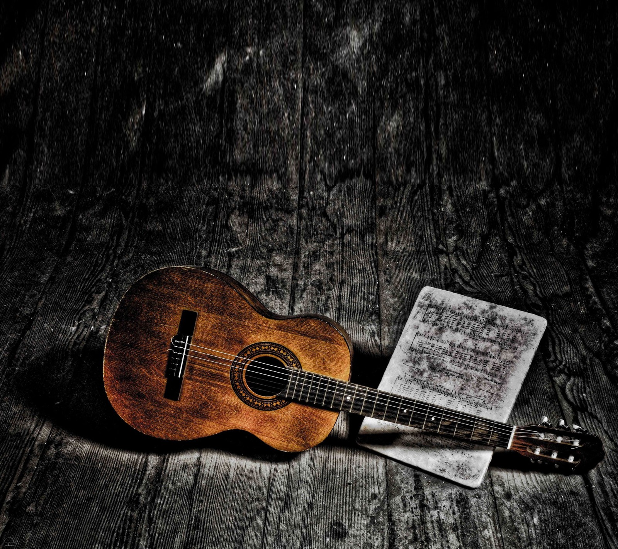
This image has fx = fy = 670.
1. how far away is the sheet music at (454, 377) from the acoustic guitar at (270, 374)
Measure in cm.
Approximately 39.9 centimetres.
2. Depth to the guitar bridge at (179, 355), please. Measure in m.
1.270 metres or so.
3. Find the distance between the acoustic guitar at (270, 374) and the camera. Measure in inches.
Looks like 49.6 inches.
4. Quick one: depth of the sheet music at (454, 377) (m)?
Depth: 1.390 metres.
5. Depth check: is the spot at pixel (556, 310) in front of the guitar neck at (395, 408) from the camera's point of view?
No.
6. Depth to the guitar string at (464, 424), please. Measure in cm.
Roughly 123.3 centimetres.
